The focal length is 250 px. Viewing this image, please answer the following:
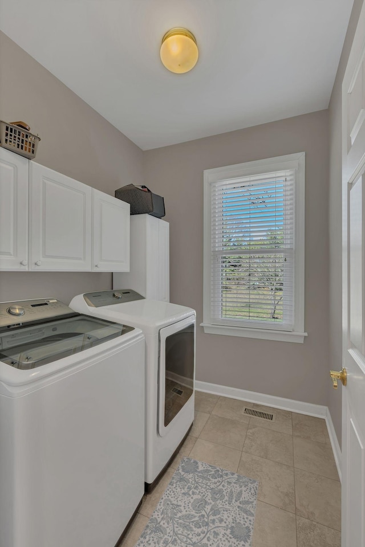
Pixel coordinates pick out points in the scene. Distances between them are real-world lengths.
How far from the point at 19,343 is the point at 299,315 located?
216cm

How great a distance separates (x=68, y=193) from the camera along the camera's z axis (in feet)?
5.33

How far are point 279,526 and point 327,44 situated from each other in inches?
112

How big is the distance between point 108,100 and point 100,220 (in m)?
1.08

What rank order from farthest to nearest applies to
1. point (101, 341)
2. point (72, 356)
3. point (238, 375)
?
point (238, 375)
point (101, 341)
point (72, 356)

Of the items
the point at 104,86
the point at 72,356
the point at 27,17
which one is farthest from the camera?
the point at 104,86

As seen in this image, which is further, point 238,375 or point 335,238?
point 238,375

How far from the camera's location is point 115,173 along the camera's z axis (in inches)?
98.5

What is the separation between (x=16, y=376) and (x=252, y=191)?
7.83 ft

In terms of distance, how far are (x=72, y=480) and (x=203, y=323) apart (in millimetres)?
1889

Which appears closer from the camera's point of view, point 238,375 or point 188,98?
point 188,98

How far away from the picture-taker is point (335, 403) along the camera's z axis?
1.86 m

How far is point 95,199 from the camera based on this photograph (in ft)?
6.08

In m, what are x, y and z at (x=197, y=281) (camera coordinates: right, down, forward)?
(0.17, 0.08, 2.73)

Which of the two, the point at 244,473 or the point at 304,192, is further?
the point at 304,192

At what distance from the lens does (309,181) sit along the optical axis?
2.26 m

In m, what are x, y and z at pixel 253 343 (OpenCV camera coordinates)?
(0.71, 0.70, 2.49)

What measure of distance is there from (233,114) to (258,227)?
1.06m

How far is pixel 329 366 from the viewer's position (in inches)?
83.0

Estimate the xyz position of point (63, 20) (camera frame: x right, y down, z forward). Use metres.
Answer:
(-0.69, -1.48, 1.46)

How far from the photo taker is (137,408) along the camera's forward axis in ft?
4.29

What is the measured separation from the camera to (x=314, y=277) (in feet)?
7.38

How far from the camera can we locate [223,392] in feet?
8.59
